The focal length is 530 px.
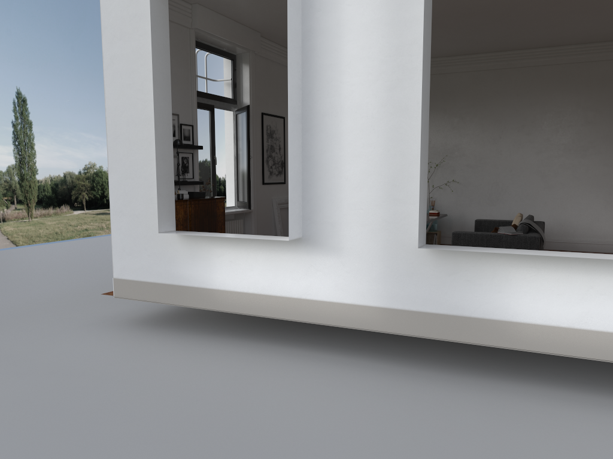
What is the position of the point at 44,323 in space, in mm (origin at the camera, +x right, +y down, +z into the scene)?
(-3431, 1076, 6953)

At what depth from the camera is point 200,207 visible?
709cm

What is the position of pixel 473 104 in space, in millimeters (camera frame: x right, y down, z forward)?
(3499, -2865, 11098)

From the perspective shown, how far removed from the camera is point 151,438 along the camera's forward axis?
154 inches

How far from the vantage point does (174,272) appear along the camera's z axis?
625 cm

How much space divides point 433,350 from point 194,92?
16.6 ft

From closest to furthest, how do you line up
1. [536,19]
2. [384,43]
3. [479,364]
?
1. [384,43]
2. [479,364]
3. [536,19]

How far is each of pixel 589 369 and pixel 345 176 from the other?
3096 millimetres

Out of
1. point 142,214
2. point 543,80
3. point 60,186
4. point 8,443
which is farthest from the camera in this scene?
point 543,80

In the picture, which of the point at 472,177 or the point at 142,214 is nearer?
the point at 142,214

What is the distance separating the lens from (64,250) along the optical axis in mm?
13587

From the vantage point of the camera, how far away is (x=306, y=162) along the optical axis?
536 centimetres

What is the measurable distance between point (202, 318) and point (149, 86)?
9.97 feet

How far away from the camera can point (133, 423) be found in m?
4.14

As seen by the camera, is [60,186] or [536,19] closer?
[536,19]

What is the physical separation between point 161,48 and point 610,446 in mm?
5557

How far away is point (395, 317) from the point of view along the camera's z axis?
16.9ft

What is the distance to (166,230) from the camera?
19.8 feet

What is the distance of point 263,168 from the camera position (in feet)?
32.4

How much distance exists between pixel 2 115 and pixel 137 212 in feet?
13.7

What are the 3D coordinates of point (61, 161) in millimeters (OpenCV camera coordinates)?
(-4541, -1484, 9831)

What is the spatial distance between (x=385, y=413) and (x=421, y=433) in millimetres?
390

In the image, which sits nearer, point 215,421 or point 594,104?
point 215,421
